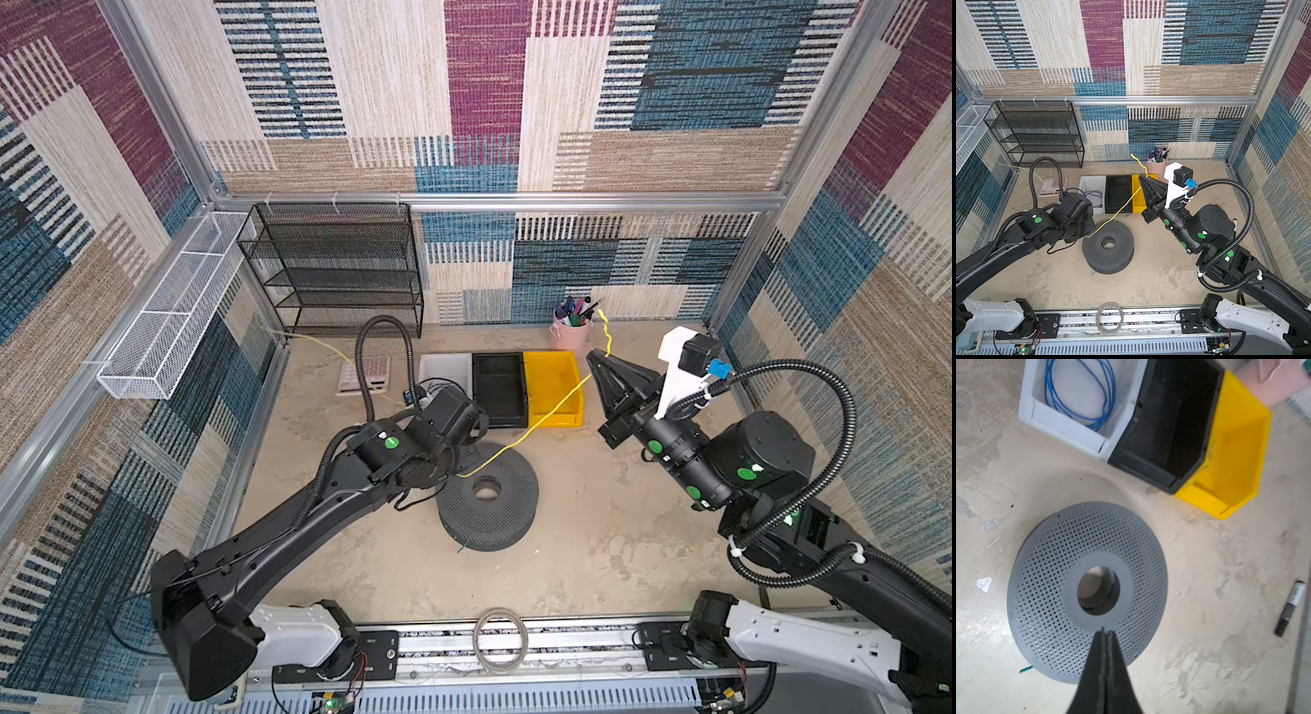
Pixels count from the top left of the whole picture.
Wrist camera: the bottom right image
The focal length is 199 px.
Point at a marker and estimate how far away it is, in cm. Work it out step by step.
Location: (1290, 608)
Opposite edges: (1278, 636), (1302, 581)
Size in the image = sqrt((1302 - 1278)^2 + (636 - 581)^2) = 60 px
Actual size ≈ 14.9 cm
Distance = focal length * actual size / size in the image = 199 * 14.9 / 60 = 49.4 cm
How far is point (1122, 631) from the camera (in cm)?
24.7
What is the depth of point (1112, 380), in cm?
29.0
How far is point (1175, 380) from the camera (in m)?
0.327
